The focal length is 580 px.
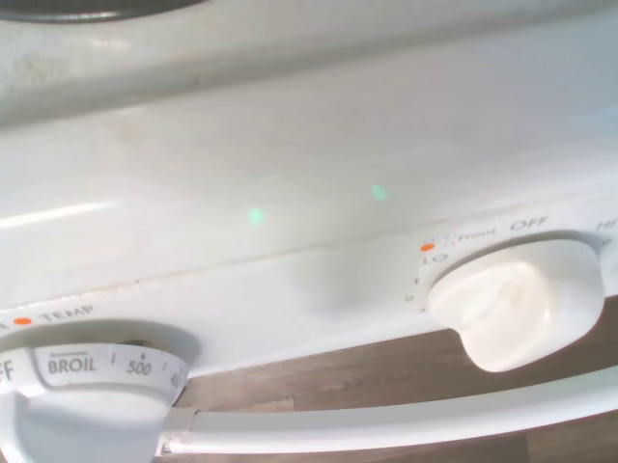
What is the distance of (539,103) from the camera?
0.121 m

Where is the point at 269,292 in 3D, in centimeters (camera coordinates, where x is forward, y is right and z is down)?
(15.9, -1.3, 1.6)

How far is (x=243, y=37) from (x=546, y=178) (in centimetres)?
7.6

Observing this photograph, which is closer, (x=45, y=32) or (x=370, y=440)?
(x=45, y=32)

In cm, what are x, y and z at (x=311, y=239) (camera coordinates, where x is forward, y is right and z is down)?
(13.9, -0.1, 0.1)

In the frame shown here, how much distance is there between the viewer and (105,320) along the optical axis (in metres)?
0.155

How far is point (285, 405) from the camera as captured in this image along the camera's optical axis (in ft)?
3.514

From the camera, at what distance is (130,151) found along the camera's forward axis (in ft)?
0.386

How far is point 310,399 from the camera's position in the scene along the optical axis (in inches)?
42.20

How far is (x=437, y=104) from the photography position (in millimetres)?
119

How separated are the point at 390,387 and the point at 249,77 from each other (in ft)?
3.320

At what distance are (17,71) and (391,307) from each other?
0.399ft

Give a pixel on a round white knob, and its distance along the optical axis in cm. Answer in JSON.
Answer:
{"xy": [518, 302], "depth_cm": 15.4}

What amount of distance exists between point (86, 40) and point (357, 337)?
0.129m

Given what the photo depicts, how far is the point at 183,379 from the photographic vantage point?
0.178m

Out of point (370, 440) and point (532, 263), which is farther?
point (370, 440)

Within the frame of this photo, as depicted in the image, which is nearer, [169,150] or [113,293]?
[169,150]

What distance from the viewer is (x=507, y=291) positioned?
0.155 meters
